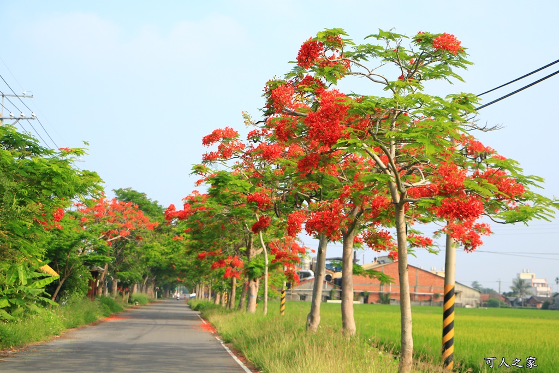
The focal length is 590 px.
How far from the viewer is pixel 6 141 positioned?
1759 centimetres

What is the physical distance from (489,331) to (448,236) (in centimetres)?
1727

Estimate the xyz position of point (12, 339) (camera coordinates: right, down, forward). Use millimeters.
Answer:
(-7767, 4452, 17203)

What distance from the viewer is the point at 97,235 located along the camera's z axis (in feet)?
123

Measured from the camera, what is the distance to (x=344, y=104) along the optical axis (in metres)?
10.1

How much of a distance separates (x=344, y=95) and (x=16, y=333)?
1261 cm

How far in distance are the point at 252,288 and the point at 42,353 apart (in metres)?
17.4

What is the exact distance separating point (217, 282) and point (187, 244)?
10862 millimetres

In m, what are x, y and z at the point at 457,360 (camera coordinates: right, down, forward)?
(4.72, 4.61, 15.64)

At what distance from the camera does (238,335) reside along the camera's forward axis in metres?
21.1

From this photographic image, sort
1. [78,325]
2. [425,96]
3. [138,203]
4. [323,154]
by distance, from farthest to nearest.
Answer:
[138,203] > [78,325] > [323,154] > [425,96]

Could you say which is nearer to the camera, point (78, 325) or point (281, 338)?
point (281, 338)

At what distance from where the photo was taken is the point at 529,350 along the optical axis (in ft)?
55.5

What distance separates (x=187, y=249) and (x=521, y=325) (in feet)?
70.2

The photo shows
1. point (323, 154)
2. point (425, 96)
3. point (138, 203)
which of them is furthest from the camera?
point (138, 203)

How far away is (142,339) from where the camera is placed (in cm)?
2256

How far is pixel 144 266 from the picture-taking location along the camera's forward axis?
57875mm

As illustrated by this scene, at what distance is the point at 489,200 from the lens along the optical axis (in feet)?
37.0

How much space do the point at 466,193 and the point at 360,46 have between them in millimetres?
3818

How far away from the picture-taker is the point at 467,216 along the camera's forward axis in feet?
33.0

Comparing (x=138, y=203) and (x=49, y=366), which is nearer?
(x=49, y=366)

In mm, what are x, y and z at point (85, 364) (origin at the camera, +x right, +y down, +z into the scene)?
(-4590, 4221, 14008)

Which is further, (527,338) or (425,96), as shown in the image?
(527,338)
